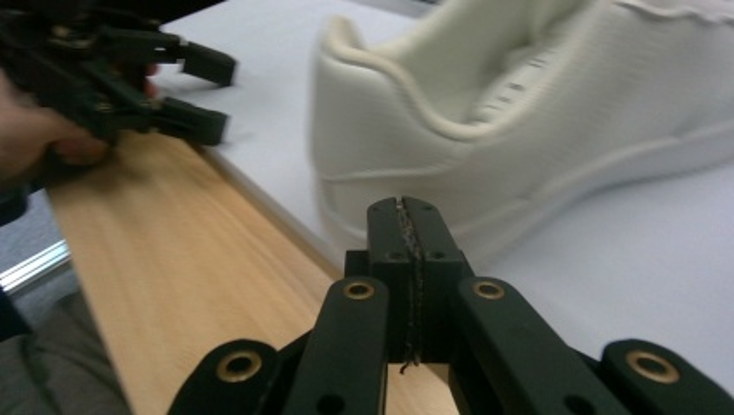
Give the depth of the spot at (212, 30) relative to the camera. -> It's roughly 40.4cm from the lens.
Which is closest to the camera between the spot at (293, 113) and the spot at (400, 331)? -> It looks like the spot at (400, 331) is nearer.
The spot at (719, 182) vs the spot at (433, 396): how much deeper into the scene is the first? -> The gap is 3.0cm.
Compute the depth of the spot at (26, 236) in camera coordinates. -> 121.8cm or so.
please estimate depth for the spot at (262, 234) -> The spot at (262, 234) sits about 22.1cm away.
